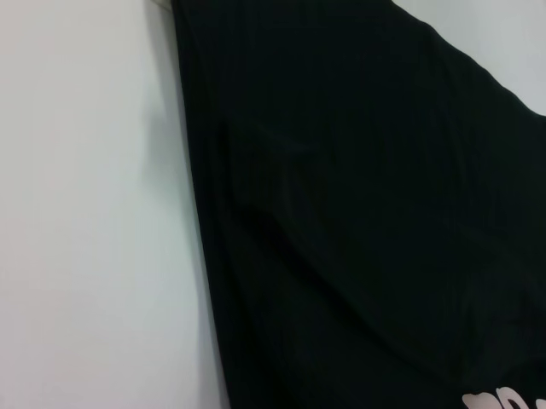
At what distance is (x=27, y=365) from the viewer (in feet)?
0.541

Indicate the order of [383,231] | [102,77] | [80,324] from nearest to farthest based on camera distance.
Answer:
[80,324]
[102,77]
[383,231]

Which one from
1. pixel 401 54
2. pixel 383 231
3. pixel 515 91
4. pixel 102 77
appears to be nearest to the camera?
pixel 102 77

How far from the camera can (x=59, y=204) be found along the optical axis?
7.68 inches

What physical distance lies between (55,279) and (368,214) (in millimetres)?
184

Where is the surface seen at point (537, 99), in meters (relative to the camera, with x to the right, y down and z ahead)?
(0.333, -0.134, 0.647)

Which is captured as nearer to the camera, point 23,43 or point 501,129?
point 23,43

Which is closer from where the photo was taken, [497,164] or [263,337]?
[263,337]

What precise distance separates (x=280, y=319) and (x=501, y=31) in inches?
23.58

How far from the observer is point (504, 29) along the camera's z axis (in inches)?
26.85

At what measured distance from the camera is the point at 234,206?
241mm

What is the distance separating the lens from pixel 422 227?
0.338m

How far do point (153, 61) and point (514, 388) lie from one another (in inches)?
11.48

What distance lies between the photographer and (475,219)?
0.396 meters

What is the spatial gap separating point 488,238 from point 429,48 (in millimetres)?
192

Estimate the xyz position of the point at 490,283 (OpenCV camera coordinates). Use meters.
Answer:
(0.152, 0.052, 0.357)

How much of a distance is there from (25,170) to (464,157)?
13.67 inches

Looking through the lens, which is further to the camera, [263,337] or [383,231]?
[383,231]

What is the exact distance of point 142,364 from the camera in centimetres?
18.9

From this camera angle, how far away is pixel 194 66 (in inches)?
10.66

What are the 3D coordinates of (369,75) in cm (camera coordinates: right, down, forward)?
(7.7, -10.0, 39.2)

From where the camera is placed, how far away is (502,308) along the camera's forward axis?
0.355 meters

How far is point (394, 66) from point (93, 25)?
0.260 m
